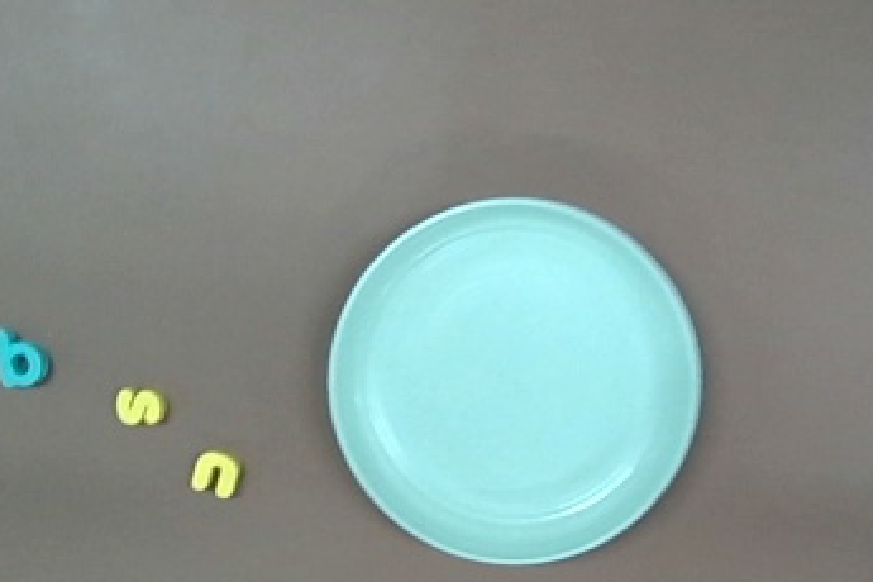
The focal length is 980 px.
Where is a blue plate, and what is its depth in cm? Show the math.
Pixel: (514, 373)
Edges: (330, 380), (699, 380)
Apparent size = 699 - 330 = 369 px
Real size ≈ 19.9 cm
Depth = focal length × real size / apparent size = 980 × 19.9 / 369 = 52.9 cm
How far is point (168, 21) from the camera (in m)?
0.52
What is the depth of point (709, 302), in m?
0.55
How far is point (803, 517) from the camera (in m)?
0.56
